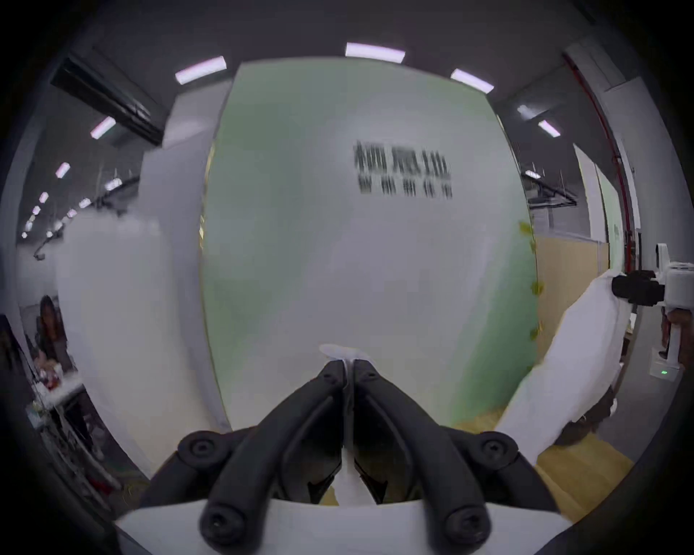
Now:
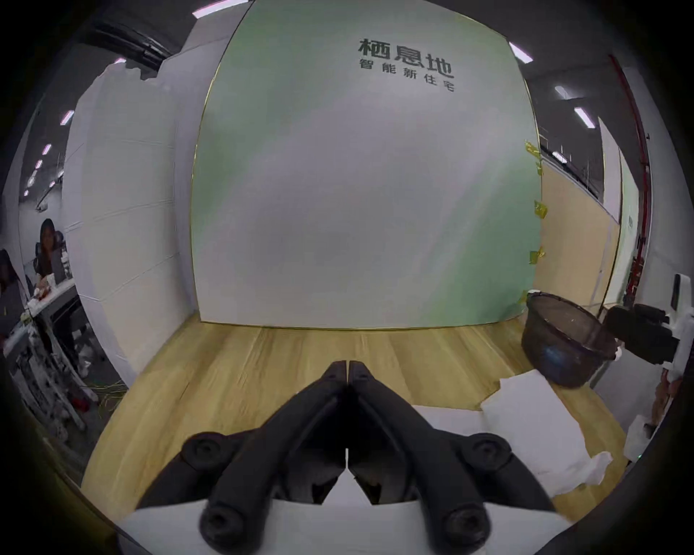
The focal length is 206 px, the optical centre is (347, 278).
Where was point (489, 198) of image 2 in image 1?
[492, 303]
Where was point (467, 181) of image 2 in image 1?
[471, 297]
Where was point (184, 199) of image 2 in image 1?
[207, 352]
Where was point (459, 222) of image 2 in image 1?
[467, 338]
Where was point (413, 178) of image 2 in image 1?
[424, 314]
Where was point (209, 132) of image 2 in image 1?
[217, 285]
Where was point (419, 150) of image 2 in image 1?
[427, 283]
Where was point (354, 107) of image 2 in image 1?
[361, 251]
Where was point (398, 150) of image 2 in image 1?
[408, 290]
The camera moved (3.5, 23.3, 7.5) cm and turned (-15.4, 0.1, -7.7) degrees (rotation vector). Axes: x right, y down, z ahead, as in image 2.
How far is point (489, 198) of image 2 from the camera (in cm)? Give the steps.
Same point in image 1: (492, 303)
Lens distortion: too large to triangulate
Depth by eye: about 49.5 cm
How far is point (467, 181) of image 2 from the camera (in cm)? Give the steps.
Same point in image 1: (471, 297)
Lens distortion: too large to triangulate
Depth by eye: about 47.7 cm
